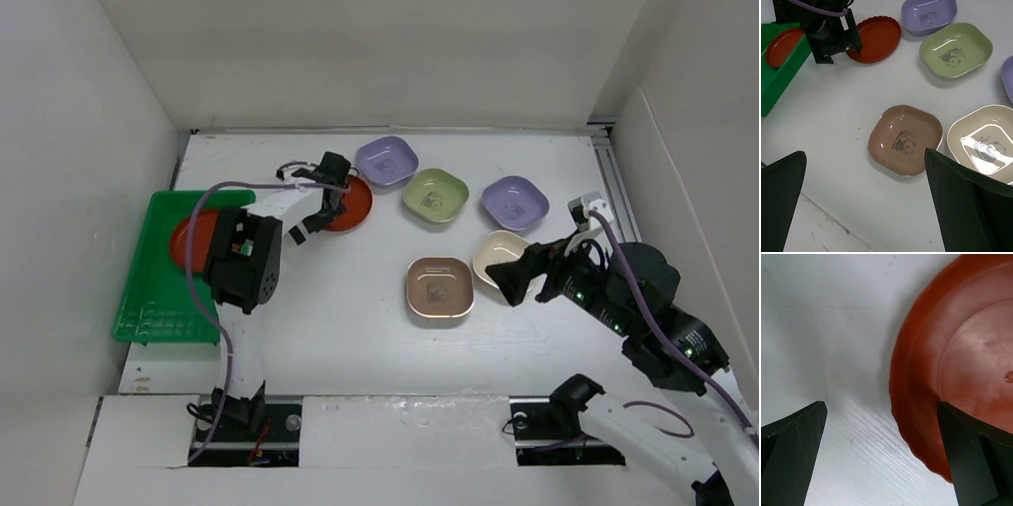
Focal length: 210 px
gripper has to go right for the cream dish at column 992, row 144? Yep.
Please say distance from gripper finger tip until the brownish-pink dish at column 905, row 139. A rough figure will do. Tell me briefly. 32 centimetres, roughly.
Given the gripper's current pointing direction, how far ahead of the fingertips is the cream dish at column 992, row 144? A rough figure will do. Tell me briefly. Roughly 15 centimetres ahead of the tips.
